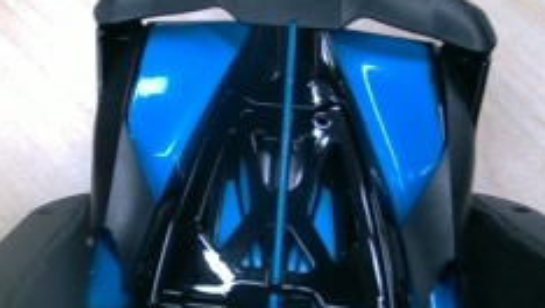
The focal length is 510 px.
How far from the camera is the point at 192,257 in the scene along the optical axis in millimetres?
71

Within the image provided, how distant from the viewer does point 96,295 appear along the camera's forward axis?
0.225ft

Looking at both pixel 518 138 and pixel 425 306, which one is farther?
pixel 518 138

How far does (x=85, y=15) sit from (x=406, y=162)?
92 millimetres

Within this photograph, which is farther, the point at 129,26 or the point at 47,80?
the point at 47,80

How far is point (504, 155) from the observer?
0.390 ft

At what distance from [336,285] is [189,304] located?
0.020m

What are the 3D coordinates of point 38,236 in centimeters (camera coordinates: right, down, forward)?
(-3.4, 1.2, 7.1)

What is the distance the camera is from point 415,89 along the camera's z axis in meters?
0.080

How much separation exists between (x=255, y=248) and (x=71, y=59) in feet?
0.255

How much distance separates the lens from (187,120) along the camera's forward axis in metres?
0.076

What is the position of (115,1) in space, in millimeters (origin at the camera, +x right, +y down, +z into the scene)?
(-26, -25, 82)

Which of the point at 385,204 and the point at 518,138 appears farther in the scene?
the point at 518,138

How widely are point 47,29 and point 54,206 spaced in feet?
0.205

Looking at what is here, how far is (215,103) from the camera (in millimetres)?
77

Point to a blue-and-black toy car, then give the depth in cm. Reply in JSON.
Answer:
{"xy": [278, 185], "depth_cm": 7.4}

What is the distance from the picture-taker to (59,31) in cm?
12.5

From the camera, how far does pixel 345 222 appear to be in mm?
73
